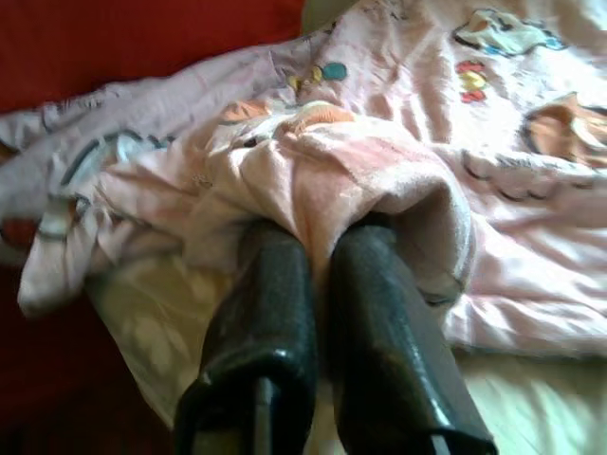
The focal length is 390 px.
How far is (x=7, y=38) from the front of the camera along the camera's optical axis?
1.477 ft

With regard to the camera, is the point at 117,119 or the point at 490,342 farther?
the point at 117,119

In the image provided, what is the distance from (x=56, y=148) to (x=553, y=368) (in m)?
0.628

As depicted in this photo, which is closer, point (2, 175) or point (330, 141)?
point (330, 141)

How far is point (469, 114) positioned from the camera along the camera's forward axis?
571 millimetres

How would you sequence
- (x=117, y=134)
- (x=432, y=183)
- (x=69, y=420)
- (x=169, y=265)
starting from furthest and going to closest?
(x=69, y=420), (x=117, y=134), (x=169, y=265), (x=432, y=183)

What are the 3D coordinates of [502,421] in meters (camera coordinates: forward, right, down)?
(0.309, 0.168, 0.164)

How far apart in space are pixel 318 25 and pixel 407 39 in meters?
0.249

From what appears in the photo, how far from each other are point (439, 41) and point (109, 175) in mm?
623

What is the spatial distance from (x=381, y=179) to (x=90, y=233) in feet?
1.422

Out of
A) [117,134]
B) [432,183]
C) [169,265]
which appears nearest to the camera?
[432,183]

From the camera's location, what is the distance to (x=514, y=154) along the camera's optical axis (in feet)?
1.465

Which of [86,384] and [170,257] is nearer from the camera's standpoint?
[170,257]

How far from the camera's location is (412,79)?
2.116ft

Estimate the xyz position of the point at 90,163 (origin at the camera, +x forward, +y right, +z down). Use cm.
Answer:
(49.9, -27.8, -8.1)

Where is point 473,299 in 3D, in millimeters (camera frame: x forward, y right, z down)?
(361, 168, 72)

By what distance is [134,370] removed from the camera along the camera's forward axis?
0.487 meters

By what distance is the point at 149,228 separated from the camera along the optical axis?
44.2 centimetres

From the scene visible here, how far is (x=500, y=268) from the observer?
368mm

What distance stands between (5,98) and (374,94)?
1.740 feet

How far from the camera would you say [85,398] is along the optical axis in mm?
843

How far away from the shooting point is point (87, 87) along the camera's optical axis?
1.873 feet

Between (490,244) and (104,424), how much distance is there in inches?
33.58
